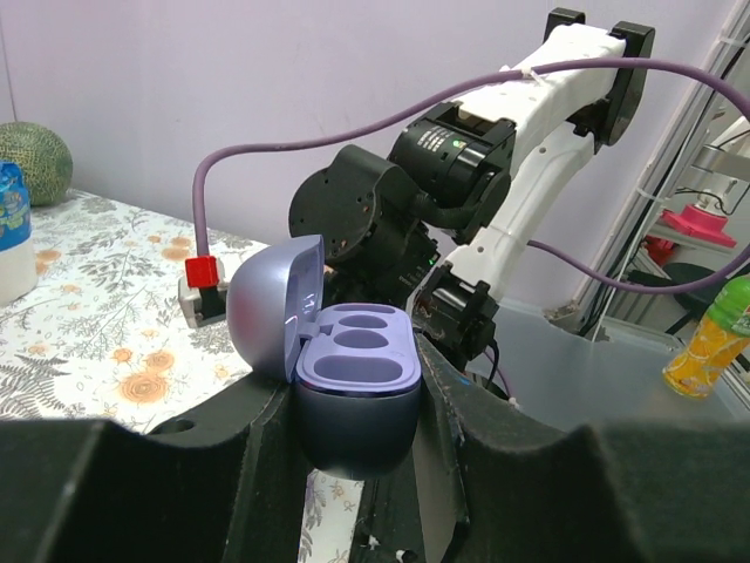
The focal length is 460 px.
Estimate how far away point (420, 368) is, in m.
0.100
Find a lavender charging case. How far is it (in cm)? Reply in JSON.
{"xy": [347, 357], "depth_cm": 9.9}
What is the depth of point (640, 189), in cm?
67.7
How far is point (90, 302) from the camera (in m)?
0.550
